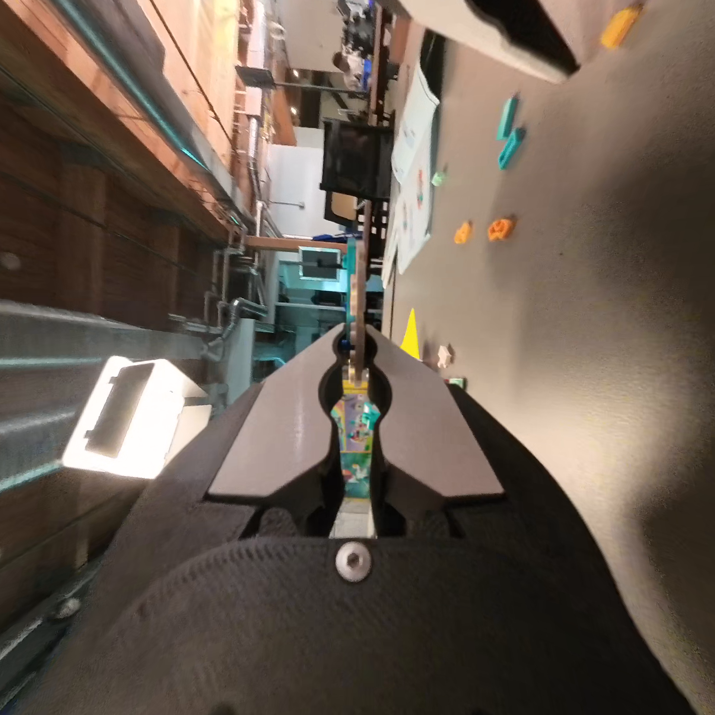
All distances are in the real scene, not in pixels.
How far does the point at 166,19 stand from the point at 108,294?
3637 millimetres

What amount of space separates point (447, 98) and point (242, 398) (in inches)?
12.85

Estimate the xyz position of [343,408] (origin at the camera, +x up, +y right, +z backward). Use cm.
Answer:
(-7.7, -2.2, -45.7)

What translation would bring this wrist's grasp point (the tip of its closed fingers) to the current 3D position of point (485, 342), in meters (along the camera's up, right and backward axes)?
(-0.007, 0.069, -0.012)

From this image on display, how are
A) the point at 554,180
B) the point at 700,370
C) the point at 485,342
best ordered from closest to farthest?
the point at 700,370, the point at 554,180, the point at 485,342

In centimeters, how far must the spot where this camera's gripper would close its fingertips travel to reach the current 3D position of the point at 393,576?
11.5

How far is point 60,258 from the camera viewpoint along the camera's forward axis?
2756mm

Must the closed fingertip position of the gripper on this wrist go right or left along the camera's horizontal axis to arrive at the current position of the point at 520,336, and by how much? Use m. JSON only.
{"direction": "right", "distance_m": 0.071}

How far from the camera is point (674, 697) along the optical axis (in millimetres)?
41

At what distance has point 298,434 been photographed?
0.257 ft

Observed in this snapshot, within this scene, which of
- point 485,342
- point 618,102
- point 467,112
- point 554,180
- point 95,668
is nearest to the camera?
point 95,668

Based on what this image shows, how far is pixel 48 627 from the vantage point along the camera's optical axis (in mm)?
1233

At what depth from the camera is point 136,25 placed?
2.398m

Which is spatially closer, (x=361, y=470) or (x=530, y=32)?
(x=530, y=32)

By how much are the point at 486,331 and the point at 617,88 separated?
0.098m

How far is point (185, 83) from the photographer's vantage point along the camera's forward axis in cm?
395.0

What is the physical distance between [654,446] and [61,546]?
4.167 metres

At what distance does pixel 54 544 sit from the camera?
8.822 feet

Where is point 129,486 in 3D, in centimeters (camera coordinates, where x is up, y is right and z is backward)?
(-149.8, -263.6, -347.3)

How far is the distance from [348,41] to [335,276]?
2305 millimetres

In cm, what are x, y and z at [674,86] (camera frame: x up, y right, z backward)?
(6.5, 7.6, -7.2)

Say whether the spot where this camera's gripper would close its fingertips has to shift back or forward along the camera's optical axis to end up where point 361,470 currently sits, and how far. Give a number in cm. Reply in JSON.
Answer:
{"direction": "forward", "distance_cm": 32.4}

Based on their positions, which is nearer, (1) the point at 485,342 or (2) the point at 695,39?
(2) the point at 695,39

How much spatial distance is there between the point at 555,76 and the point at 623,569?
5.92 inches

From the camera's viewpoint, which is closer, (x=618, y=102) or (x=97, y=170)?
(x=618, y=102)

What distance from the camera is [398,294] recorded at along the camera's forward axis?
1.608ft

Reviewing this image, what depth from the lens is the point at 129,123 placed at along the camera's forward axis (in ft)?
10.613
